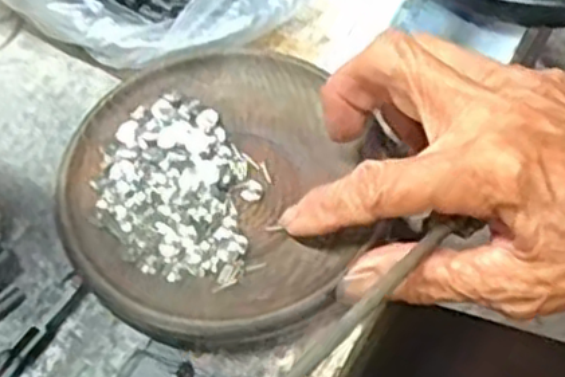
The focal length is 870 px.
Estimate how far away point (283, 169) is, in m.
0.30
